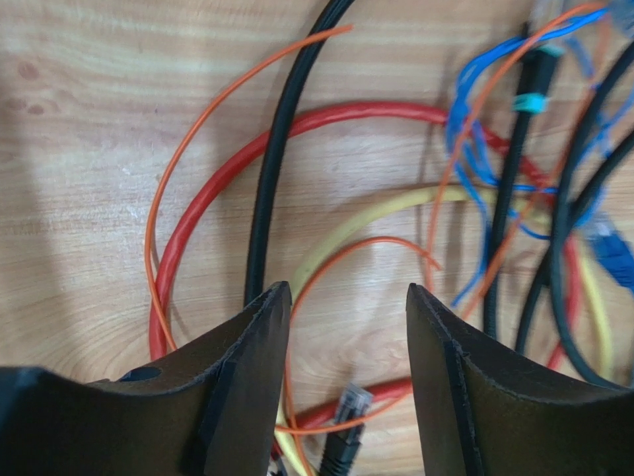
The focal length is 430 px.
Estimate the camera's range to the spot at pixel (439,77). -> Approx. 15.8 centimetres.
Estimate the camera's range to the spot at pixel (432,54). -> Approx. 15.5 centimetres.
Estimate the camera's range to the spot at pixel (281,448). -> Approx. 17.5 centimetres.
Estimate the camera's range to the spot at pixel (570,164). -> Approx. 15.3 centimetres.
